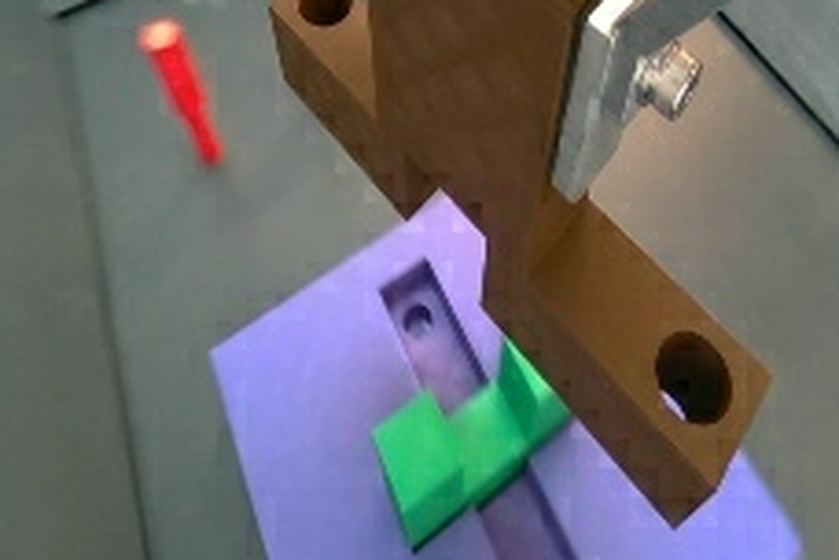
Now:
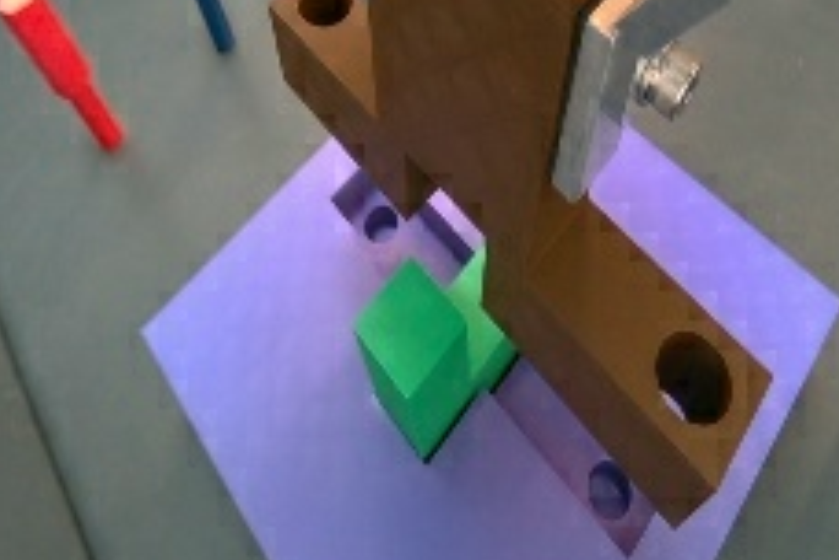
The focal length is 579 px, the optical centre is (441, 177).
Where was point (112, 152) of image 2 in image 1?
[211, 166]
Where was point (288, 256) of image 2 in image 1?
[337, 329]
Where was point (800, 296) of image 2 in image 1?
[768, 529]
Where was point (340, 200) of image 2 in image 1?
[387, 291]
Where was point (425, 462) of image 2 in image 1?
[413, 551]
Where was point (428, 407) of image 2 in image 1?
[422, 517]
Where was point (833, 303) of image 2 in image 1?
[797, 548]
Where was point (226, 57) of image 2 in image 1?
hidden
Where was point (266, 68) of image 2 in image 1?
hidden
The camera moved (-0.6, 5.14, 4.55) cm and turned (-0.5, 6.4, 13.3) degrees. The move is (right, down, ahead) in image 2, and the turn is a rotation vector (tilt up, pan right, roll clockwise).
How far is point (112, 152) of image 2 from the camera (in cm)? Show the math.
In image 1: (211, 166)
Lens distortion: small
With the camera's turn undone = (211, 166) rotated by (0.5, -6.4, -13.3) degrees = (136, 224)
Parallax in y = 224 - 152 = 72 px
Pixels from centre = 224 - 177 = 47 px
Depth = (focal length * move down - pixels from centre * move ahead) / parallax = (579 * 5.14 - 47 * 4.55) / 72 = (2976.06 - 213.85) / 72 = 2762.21 / 72 = 38.4 cm
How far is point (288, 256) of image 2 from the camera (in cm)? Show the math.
In image 1: (337, 329)
Lens distortion: small, but non-square pixels can throw off triangulation
Estimated depth ≈ 28.4 cm
